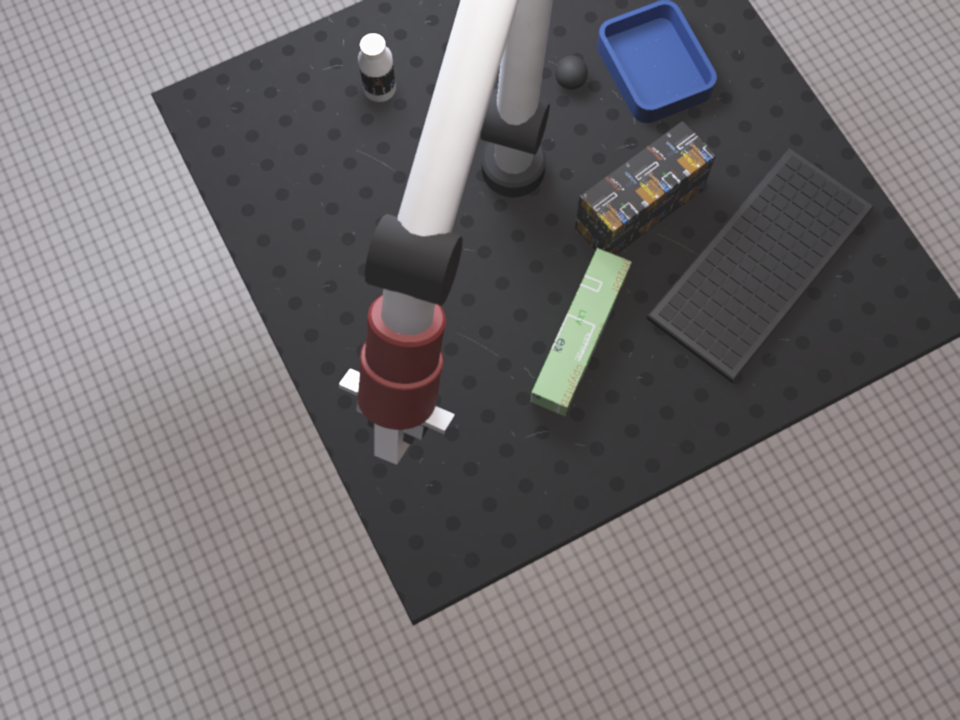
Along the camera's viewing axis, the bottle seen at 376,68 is 1.5 metres out.
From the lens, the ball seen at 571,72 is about 1.5 metres away.
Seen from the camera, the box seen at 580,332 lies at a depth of 1.4 metres.
